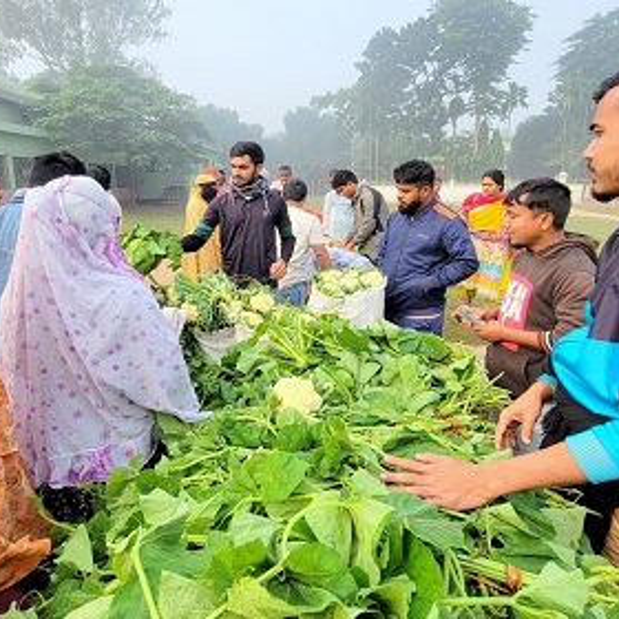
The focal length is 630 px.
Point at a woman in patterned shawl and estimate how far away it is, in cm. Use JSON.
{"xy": [82, 341], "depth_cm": 165.0}
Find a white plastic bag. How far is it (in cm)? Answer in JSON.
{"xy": [352, 306], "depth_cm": 309.2}
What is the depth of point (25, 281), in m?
1.688
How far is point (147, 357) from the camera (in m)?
1.678
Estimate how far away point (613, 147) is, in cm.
129.2
